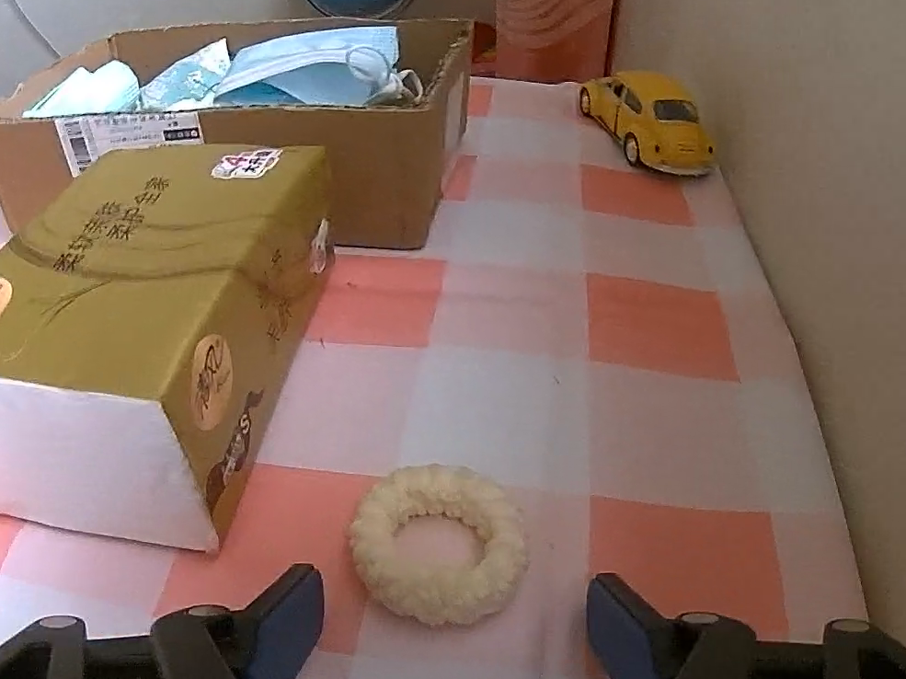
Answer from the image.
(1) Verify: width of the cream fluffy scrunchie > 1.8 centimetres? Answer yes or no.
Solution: yes
